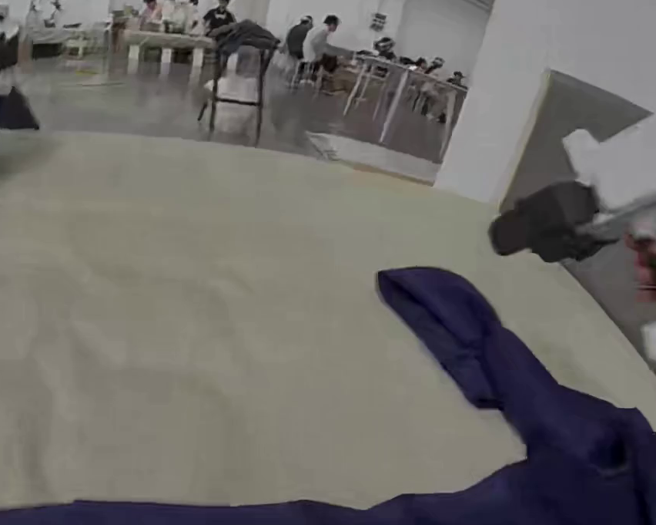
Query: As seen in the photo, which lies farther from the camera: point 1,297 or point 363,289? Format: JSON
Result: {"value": "point 363,289"}
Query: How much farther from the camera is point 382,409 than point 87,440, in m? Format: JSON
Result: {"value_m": 0.108}
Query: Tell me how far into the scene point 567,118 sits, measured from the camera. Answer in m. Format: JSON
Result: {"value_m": 0.882}
